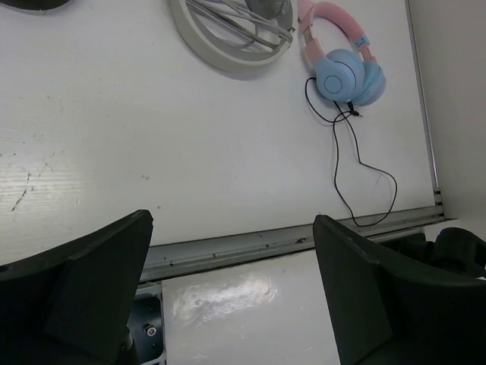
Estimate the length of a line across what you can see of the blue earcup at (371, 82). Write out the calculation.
Real span ≈ 7.5 cm
Endpoints: (366, 105), (377, 63)
Span in pixels = √((377 - 366)² + (105 - 63)²) = 43 px
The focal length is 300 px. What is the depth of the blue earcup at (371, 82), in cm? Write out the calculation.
Distance from the camera = focal length · real span / span in pixels = 300 · 7.5 / 43 = 52.3 cm
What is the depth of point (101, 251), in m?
0.10
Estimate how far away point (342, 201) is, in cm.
55.0
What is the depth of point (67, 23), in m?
0.34
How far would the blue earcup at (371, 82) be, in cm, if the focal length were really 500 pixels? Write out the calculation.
Distance from the camera = focal length · real span / span in pixels = 500 · 7.5 / 43 = 87.2 cm
